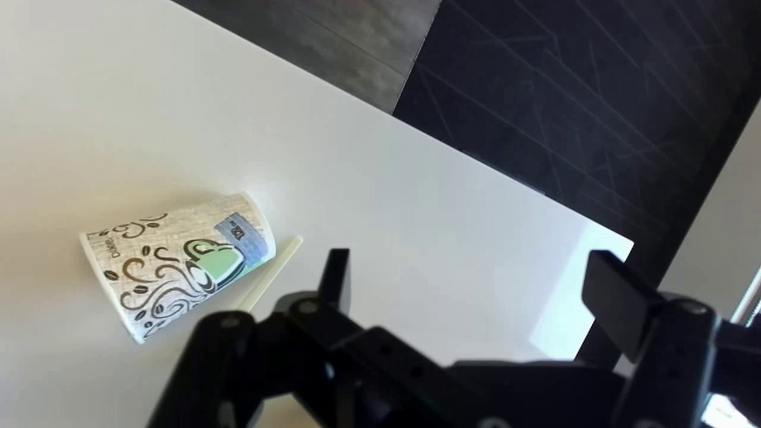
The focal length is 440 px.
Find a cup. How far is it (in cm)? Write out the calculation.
Pixel: (179, 262)
Edge pixels: (105, 292), (255, 206)
Size in pixels = sqrt((255 - 105)^2 + (292 - 206)^2) = 173 px
Physical size ≈ 11.2 cm
Distance = focal length * physical size / size in pixels = 440 * 11.2 / 173 = 28.5 cm
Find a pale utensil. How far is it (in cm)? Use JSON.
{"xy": [270, 276], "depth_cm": 41.0}
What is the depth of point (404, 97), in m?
1.357
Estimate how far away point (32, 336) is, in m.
0.330
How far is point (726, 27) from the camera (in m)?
2.095
